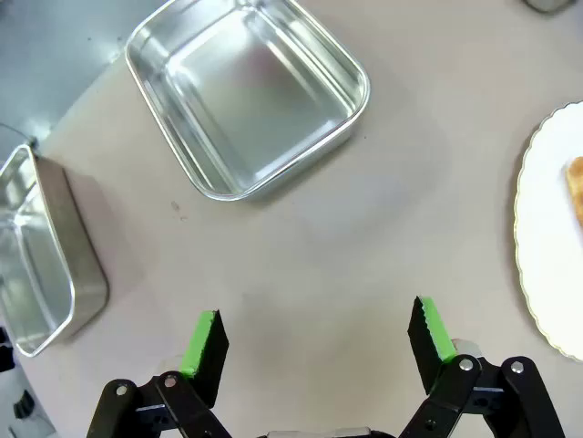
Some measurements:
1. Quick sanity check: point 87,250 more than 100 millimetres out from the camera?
Yes
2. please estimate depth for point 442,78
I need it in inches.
It's roughly 9.1 inches from the lens.
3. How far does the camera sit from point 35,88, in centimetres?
I'd estimate 149.2 centimetres.
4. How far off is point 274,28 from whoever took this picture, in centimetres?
Depth: 25.3 centimetres.
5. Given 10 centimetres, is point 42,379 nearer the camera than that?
No
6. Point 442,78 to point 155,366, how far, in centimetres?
I'd say 34.2 centimetres.
